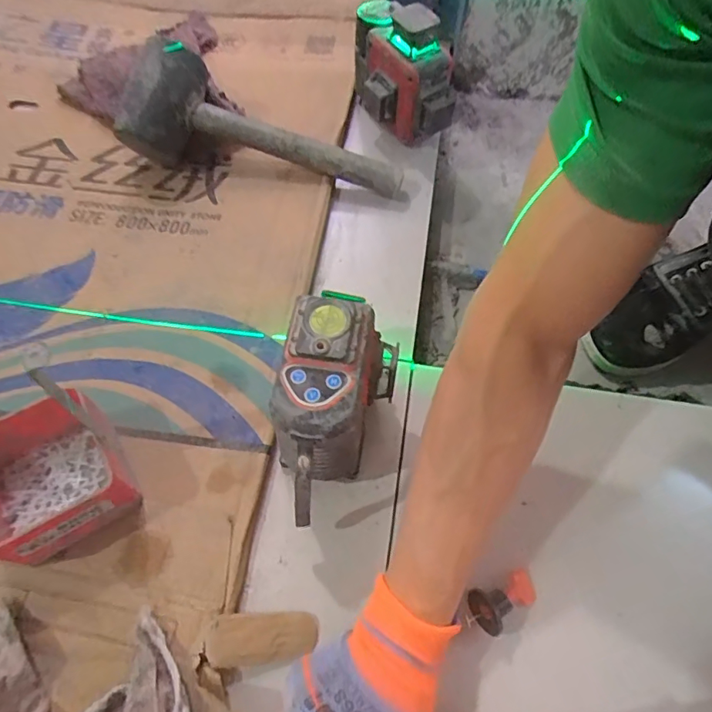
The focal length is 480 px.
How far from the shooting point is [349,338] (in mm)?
336

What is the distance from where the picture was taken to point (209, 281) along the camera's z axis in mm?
495

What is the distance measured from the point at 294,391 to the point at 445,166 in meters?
0.431

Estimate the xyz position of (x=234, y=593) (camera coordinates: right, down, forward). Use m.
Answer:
(-0.090, 0.177, 0.362)

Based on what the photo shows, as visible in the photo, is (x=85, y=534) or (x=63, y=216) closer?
(x=85, y=534)

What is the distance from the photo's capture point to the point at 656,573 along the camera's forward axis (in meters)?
0.383

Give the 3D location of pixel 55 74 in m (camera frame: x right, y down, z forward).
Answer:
(-0.384, -0.361, 0.632)

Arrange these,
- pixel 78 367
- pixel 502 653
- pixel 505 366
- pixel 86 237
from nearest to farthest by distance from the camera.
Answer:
pixel 505 366 → pixel 502 653 → pixel 78 367 → pixel 86 237

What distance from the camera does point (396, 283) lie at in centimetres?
50.6

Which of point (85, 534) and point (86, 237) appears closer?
point (85, 534)

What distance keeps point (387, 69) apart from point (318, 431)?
41.9cm

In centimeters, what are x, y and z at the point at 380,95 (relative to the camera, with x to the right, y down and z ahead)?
(2.7, -28.7, 53.5)

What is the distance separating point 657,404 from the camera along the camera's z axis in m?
0.444

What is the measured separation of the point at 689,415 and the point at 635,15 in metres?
0.363

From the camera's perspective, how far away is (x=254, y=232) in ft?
1.704

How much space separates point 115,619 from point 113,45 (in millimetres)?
663

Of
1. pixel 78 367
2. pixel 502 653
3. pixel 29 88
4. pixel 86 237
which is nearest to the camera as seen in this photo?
pixel 502 653

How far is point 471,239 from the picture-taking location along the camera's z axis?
57.6 centimetres

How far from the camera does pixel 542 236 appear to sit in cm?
26.4

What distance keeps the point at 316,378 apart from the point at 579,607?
269 millimetres

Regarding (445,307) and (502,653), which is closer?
(502,653)

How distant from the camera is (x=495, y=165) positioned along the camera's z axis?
2.053 ft

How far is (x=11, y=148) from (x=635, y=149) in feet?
2.189
